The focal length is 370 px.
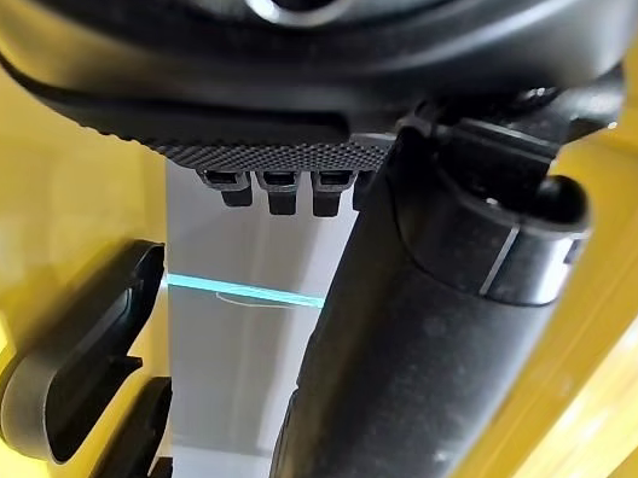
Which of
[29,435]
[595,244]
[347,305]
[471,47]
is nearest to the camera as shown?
[471,47]

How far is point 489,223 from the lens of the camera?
6.2 centimetres

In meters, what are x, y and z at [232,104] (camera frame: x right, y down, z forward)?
(-0.015, -0.023, 0.062)

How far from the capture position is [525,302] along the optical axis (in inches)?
2.65

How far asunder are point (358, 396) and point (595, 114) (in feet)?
0.227

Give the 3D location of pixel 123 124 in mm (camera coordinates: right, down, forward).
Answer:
(-37, -22, 69)

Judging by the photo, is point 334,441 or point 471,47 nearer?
point 471,47

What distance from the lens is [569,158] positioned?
0.572ft

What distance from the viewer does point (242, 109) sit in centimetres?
6.4

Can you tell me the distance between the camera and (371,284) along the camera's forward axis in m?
0.074

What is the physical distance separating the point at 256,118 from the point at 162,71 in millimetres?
17

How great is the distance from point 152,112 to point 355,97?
3.7 centimetres

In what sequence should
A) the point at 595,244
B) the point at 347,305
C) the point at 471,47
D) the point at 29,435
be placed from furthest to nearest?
the point at 29,435 → the point at 595,244 → the point at 347,305 → the point at 471,47

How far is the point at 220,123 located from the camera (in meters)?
0.069

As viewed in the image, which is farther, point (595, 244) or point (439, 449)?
point (595, 244)

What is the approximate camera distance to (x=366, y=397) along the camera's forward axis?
8.1 cm

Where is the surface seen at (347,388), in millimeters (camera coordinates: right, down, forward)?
(6, 34, 83)

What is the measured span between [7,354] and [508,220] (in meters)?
0.349

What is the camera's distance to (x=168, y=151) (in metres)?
0.095

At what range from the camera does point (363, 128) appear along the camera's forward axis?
0.220 feet

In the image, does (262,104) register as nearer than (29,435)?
Yes

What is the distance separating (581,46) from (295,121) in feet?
0.140

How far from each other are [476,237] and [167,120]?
0.061 m
